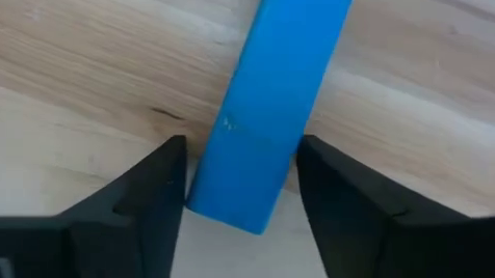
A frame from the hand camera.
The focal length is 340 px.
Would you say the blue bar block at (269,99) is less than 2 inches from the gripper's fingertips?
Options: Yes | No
Yes
